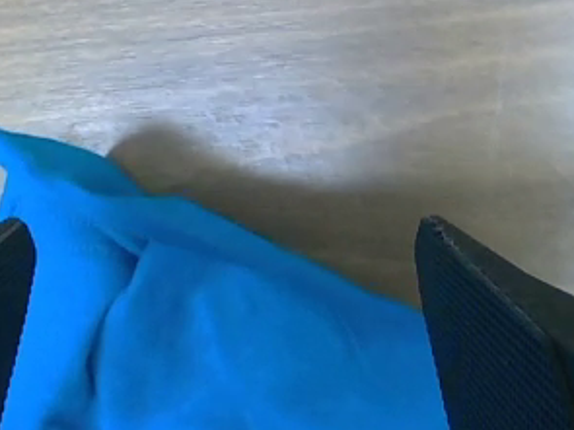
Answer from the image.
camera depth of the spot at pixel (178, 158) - 22.1 cm.
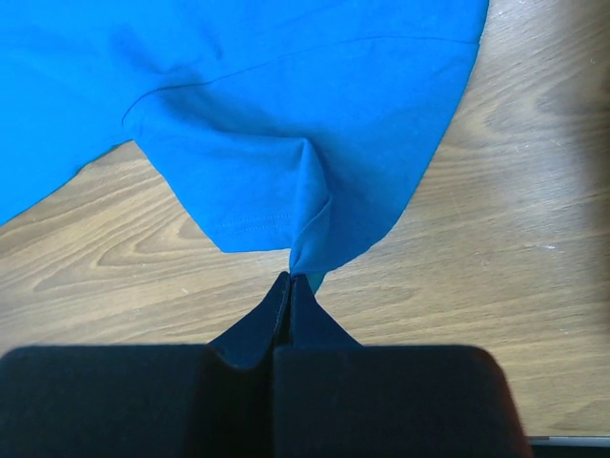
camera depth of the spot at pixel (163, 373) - 3.3 cm.
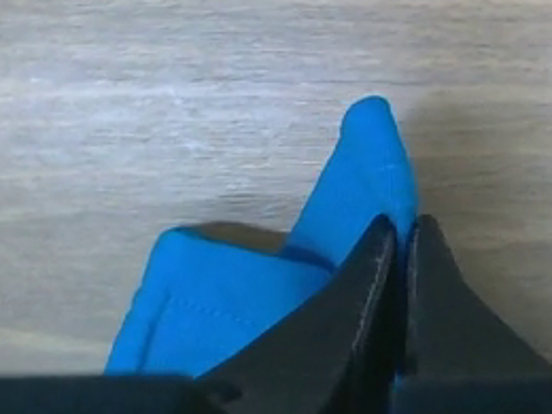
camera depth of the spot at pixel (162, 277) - 19.0 cm.
